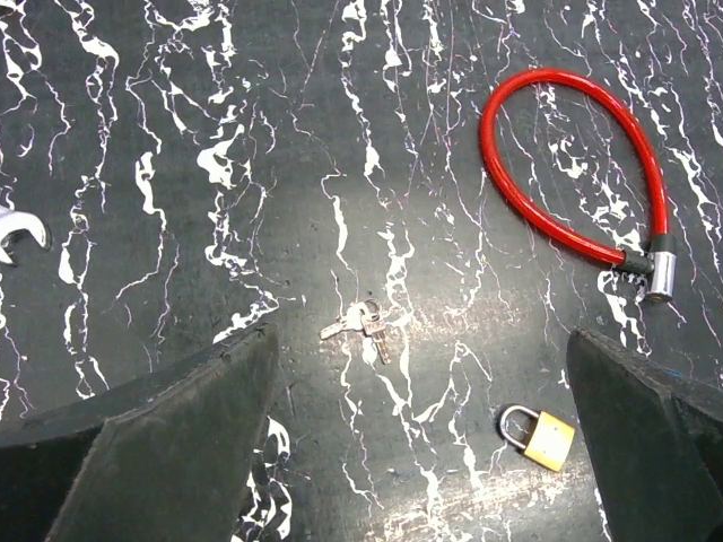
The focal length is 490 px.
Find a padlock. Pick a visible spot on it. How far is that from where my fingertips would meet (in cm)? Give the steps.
Where the fingertips would meet: pixel (420, 334), depth ≈ 14.9 cm
Padlock: pixel (551, 434), depth ≈ 37.3 cm
Forward = object depth - fingertip depth = 37.3 - 14.9 = 22.4 cm
Right of the fingertips ≈ 9.7 cm
Down from the fingertips ≈ 10.3 cm
Total distance = sqrt(forward^2 + right^2 + down^2) = sqrt(22.4^2 + 9.7^2 + 10.3^2) = 26.5 cm
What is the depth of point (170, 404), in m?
0.088
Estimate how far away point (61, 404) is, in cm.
32.3
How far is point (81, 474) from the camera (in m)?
0.065
